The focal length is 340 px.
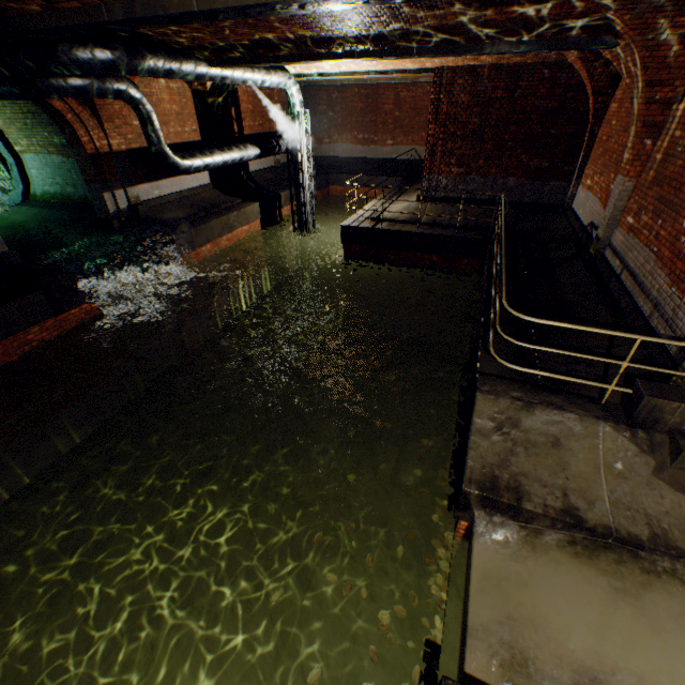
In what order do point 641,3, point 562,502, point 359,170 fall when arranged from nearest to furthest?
point 562,502, point 641,3, point 359,170

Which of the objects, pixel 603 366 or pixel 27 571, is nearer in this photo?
pixel 603 366

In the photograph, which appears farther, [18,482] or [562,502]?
[18,482]

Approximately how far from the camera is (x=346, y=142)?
72.5ft

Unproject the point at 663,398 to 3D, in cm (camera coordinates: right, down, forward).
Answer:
(363, 64, 388)

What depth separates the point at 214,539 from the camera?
8.51 metres

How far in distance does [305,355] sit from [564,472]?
11025mm

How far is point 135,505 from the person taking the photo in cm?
896

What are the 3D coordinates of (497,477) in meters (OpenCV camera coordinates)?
(1.78, 1.56, 3.95)

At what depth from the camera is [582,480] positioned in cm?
388

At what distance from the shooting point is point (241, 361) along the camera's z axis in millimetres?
13820

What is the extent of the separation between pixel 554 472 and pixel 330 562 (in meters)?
5.87

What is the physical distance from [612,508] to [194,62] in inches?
449

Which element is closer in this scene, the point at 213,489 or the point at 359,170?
the point at 213,489

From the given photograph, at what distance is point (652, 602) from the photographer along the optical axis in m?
3.07

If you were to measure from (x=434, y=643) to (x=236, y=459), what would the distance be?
789cm

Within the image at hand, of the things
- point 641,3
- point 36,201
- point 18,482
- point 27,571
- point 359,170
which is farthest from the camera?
point 359,170

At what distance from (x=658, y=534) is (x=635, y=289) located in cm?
423

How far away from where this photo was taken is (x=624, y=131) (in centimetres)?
796

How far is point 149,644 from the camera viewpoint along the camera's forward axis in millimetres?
6855

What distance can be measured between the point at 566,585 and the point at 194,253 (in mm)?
12913

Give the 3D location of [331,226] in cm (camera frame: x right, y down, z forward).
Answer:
(-76, -784, 2312)

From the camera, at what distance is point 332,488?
9.44 metres
